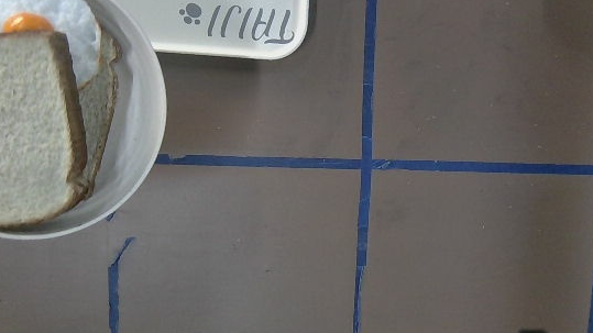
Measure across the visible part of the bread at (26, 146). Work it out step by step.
Actual span ≈ 12.5 cm
Endpoints: (26, 32), (26, 224)
Apparent span = 224 − 32 = 192 px
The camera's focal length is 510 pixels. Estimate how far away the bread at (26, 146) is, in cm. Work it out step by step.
Distance = focal length × actual span ÷ apparent span = 510 × 12.5 ÷ 192 = 33.2 cm
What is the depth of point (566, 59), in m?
0.488
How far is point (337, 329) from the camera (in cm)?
51.8
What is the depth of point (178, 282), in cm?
50.6
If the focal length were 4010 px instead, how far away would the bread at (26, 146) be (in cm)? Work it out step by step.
Distance = focal length × actual span ÷ apparent span = 4010 × 12.5 ÷ 192 = 261.1 cm
